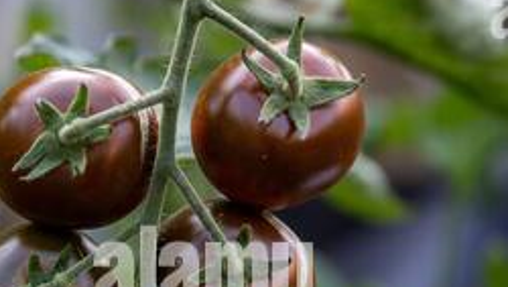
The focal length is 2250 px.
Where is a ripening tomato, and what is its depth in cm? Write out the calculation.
Location: (277, 141)
Endpoints: (194, 137), (362, 135)
Size in pixels = √((362 - 194)² + (137 - 135)²) = 168 px
Actual size ≈ 4.6 cm
Depth = focal length · actual size / size in pixels = 2250 · 4.6 / 168 = 61.6 cm
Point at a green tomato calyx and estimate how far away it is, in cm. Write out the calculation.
Location: (299, 88)
Endpoints: (244, 62), (342, 98)
Size in pixels = √((342 - 244)² + (98 - 62)²) = 104 px
Actual size ≈ 2.8 cm
Depth = focal length · actual size / size in pixels = 2250 · 2.8 / 104 = 60.6 cm
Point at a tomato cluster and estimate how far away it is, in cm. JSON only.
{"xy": [102, 188], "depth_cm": 60.4}
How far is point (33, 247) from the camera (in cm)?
61.6
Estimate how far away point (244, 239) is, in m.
0.61
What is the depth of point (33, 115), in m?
0.61
